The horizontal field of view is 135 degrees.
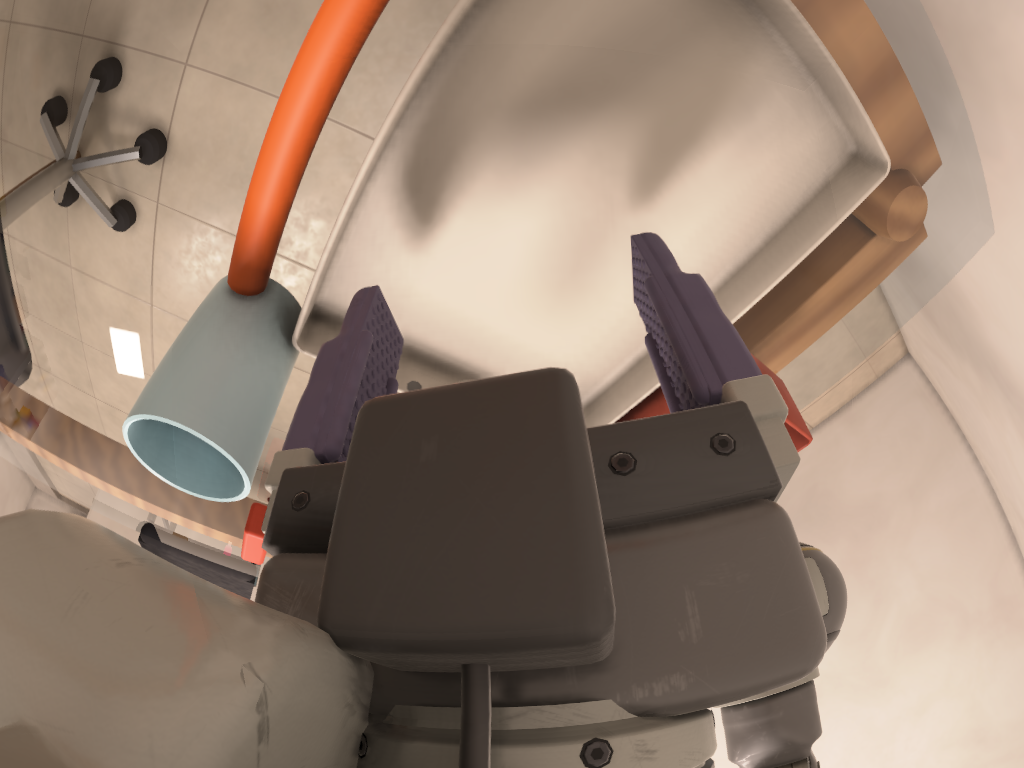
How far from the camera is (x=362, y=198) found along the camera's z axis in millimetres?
170

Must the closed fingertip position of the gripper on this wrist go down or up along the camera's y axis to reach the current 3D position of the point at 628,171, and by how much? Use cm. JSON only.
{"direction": "up", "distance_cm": 5.7}

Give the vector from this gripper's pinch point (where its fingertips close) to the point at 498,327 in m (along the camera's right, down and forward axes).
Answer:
(-0.006, 0.005, 0.074)

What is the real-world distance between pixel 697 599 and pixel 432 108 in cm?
17.6

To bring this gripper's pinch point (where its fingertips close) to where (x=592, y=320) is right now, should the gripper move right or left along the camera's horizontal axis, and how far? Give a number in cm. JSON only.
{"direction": "right", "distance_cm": 4.4}

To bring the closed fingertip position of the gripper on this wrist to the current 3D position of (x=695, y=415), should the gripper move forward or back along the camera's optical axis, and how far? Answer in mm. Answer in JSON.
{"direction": "back", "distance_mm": 82}

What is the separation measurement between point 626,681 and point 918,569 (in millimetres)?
1936

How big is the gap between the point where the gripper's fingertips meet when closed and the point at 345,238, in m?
0.09

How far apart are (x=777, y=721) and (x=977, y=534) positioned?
4.766ft

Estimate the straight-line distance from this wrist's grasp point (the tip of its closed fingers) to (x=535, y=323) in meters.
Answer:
0.07

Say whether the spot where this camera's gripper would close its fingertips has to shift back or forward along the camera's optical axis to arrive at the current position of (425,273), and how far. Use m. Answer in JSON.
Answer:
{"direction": "forward", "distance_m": 0.047}

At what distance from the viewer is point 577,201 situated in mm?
177

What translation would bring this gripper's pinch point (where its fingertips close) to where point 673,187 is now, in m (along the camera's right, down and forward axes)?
(0.074, -0.053, 0.017)

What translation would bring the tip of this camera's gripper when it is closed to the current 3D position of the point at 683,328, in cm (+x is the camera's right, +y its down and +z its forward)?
(4.4, 2.1, -5.2)

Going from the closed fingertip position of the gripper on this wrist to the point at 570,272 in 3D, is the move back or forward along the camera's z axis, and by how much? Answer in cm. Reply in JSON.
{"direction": "forward", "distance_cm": 5.0}

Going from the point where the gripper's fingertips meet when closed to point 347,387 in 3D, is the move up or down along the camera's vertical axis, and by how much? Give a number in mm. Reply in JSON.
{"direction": "down", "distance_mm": 36}

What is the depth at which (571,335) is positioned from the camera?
234mm

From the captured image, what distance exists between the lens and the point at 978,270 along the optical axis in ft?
1.13

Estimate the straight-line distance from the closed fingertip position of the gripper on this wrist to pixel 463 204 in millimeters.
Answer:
53

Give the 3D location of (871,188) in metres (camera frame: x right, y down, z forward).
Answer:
(0.165, -0.089, 0.135)
